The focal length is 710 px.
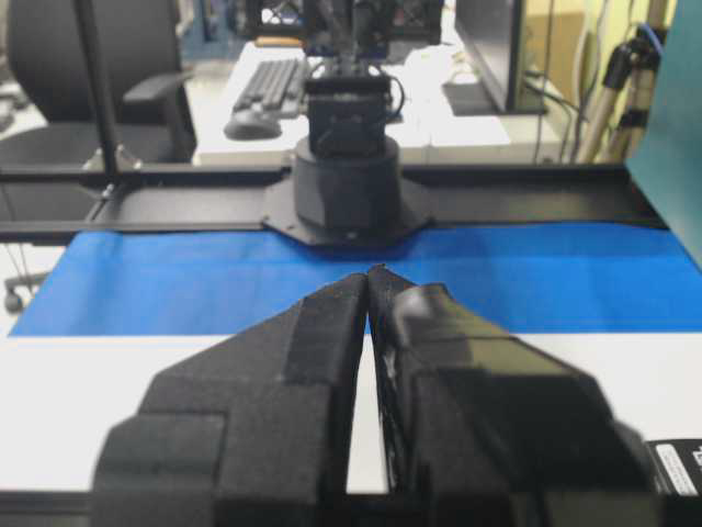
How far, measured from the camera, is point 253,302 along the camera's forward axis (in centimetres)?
69.0

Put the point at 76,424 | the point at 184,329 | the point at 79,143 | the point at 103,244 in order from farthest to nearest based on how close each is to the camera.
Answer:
the point at 79,143
the point at 103,244
the point at 184,329
the point at 76,424

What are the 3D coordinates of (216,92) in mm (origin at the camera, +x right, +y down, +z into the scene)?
(-637, -883, 3481)

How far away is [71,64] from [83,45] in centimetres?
104.3

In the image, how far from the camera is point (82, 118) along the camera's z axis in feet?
6.054

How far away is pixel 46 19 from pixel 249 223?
123.2cm

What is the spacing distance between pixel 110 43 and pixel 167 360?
145.2cm

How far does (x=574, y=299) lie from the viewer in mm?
689

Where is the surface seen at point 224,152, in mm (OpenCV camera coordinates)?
(-221, -219, 1286)

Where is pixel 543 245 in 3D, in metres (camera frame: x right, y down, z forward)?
(0.216, -0.031, 0.784)

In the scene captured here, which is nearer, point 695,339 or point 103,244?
point 695,339

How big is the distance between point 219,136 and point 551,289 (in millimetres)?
833

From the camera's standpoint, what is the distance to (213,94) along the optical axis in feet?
11.281

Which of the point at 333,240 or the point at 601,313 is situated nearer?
the point at 601,313

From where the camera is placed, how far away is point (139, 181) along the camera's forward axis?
94.4 cm

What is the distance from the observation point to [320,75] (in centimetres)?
70.8

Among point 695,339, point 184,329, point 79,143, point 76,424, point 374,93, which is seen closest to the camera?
point 76,424

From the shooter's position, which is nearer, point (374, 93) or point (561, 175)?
point (374, 93)

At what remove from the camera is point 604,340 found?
1.668 feet

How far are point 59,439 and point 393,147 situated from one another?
48.0cm

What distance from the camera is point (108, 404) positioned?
17.90 inches

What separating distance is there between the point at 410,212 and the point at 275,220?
0.512 feet

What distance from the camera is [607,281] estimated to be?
2.352 feet
